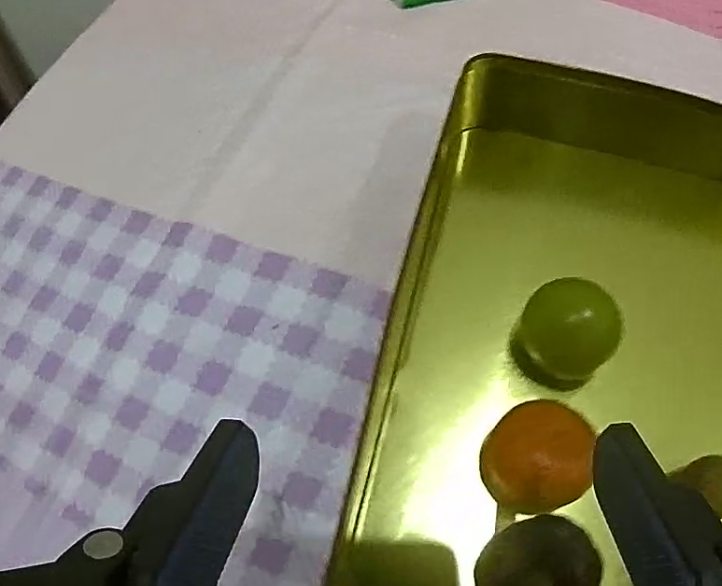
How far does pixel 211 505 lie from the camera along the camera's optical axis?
8.6cm

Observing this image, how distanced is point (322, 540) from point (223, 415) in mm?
60

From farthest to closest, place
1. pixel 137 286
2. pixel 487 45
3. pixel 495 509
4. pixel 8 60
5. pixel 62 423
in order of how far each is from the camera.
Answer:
1. pixel 8 60
2. pixel 487 45
3. pixel 137 286
4. pixel 62 423
5. pixel 495 509

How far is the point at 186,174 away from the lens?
0.27 m

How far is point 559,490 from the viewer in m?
0.17

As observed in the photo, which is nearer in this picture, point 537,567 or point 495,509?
point 537,567

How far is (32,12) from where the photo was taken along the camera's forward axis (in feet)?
2.58

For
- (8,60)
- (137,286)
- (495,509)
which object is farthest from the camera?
(8,60)

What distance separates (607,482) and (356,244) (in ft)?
0.53

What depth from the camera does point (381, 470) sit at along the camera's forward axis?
0.647 feet

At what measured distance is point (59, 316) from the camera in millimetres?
238

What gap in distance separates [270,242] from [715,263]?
19.9 cm

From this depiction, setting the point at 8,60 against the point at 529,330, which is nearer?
the point at 529,330

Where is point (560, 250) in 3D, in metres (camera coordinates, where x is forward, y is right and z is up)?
(0.231, 0.084, 0.018)

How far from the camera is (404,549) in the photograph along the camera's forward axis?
0.605ft

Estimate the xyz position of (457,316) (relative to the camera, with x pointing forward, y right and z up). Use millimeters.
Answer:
(222, 37, -9)

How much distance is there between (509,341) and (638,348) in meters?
0.05

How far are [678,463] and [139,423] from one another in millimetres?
209

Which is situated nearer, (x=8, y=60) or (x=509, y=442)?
(x=509, y=442)

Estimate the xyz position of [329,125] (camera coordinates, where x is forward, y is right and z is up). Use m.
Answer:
(0.274, -0.017, 0.082)

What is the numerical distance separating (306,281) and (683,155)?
18.4 centimetres

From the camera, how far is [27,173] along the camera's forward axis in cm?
28.1

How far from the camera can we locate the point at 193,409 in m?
0.21
